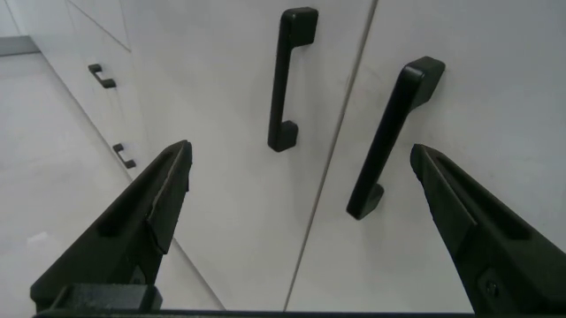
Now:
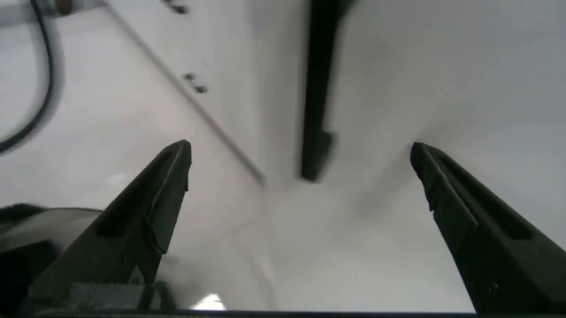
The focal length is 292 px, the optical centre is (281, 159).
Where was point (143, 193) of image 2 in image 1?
on the gripper
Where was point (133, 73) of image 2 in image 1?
[58, 132]
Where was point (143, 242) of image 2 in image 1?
on the gripper
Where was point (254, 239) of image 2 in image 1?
out of view
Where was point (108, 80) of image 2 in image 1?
[24, 139]
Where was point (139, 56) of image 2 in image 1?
[70, 112]
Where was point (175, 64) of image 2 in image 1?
[105, 132]
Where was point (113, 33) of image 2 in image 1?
[43, 84]
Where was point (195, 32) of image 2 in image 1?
[124, 107]
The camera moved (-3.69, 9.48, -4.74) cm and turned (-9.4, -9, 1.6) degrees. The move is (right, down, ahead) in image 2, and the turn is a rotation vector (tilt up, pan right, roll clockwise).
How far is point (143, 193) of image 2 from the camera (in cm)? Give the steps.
Same point in image 1: it moves with the camera, so can't triangulate
Estimated depth ~ 9.0 cm
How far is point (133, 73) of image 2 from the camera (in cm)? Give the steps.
Same point in image 1: (58, 132)
Lens distortion: small
Corrected for the turn = (58, 132) rotated by (9.4, 9, -1.6) degrees = (118, 93)
Shift in y = 93 - 73 = 20 px
Pixels from centre = 93 - 159 = -66 px
Depth = (focal length * move down - pixels from centre * move ahead) / shift = (292 * 9.48 - (-66) * (-4.74)) / 20 = (2768.16 - 312.84) / 20 = 2455.32 / 20 = 122.8 cm
